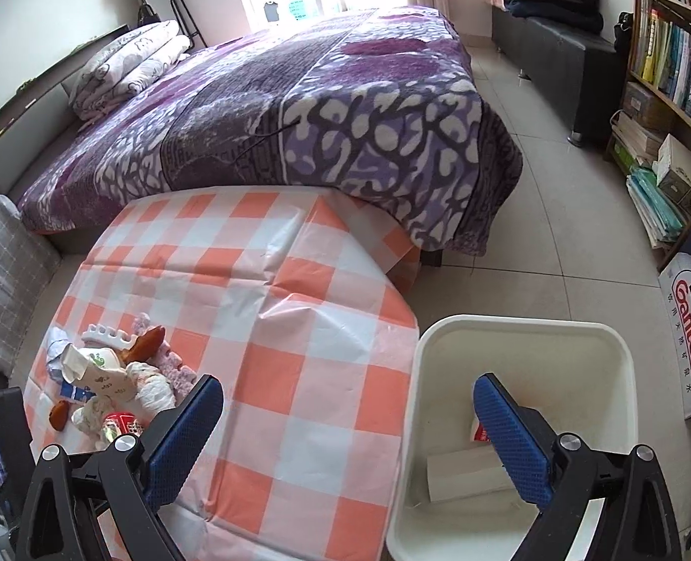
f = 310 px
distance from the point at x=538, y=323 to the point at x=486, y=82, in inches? 57.0 inches.
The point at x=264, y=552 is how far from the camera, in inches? 6.7 inches.
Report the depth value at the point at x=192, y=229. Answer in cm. 39.4 centimetres.
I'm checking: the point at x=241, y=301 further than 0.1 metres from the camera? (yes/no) Yes.
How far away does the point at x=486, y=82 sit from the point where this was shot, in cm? 115.3 centimetres.
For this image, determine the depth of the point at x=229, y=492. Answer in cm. 20.4 centimetres.
